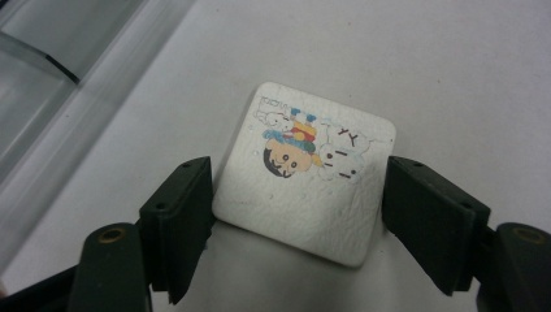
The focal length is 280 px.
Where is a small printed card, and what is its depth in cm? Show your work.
Location: (299, 191)
Endpoints: (284, 242), (331, 102)
Span in the image = √((331 - 284)² + (242 - 102)²) = 148 px
Physical span ≈ 5.9 cm
Distance from the camera = focal length · physical span / span in the image = 280 · 5.9 / 148 = 11.2 cm
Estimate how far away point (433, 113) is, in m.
0.119
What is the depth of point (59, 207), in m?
0.107
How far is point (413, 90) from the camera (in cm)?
12.2
